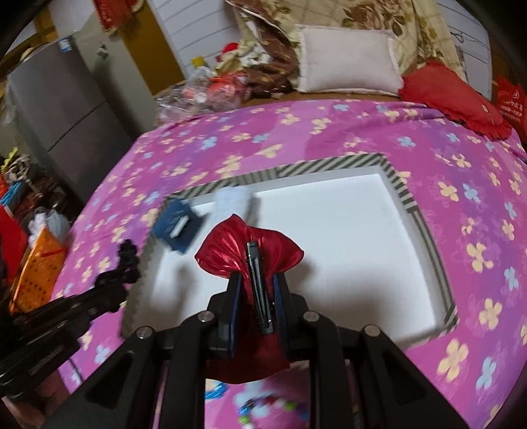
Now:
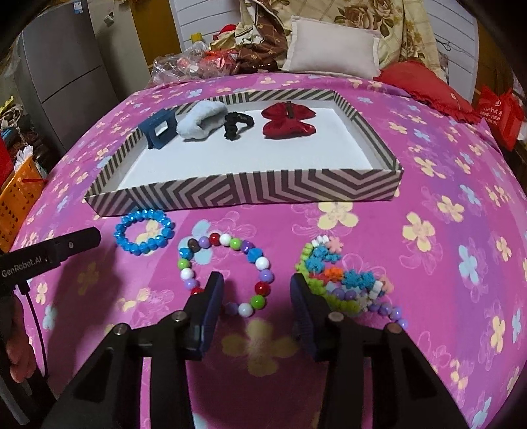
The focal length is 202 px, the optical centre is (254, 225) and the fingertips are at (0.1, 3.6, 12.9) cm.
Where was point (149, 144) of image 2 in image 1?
[169, 246]
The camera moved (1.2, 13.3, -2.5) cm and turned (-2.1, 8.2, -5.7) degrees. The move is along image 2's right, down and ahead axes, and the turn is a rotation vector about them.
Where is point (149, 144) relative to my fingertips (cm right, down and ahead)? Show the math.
Match in image 1: (169, 246)
Lens distortion: too large to triangulate
Estimated depth ≈ 26.6 cm
Right of the camera ≈ -16.5 cm
Down from the camera ≈ -12.7 cm
From the fingertips = (right, down, depth) − fingertips = (-16.5, -12.7, 26.6) − (0.1, 3.6, 12.9) = (-16.6, -16.3, 13.7) cm
Is that point where the fingertips would close? no
